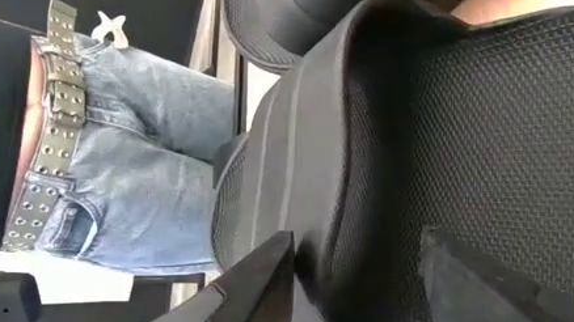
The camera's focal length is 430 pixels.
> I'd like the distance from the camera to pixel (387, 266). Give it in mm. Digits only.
133
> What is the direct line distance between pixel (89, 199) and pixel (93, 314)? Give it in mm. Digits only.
1720
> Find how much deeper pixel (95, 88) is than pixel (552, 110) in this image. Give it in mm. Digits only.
532
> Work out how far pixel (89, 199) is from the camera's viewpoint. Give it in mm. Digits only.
620
